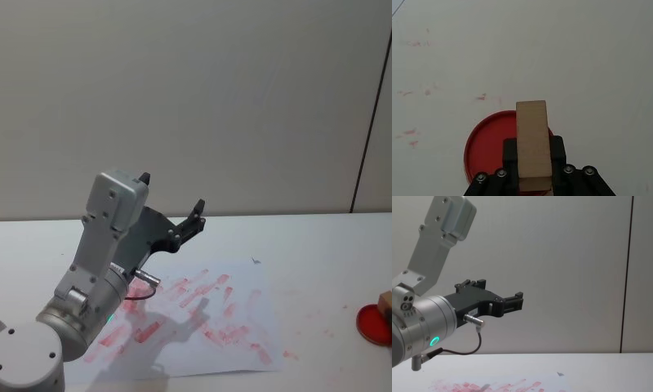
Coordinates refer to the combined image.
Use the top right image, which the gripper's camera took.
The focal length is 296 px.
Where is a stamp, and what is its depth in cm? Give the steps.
Position in the image: (533, 149)
Edge pixels: (531, 101), (535, 190)
Size in pixels = sqrt((535 - 531)**2 + (190 - 101)**2) = 89 px
Physical size ~ 4.9 cm
Distance from the camera = focal length * physical size / size in pixels = 296 * 4.9 / 89 = 16.3 cm
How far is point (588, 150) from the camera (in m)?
0.217
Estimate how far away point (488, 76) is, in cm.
24.7
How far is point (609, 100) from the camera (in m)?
0.237
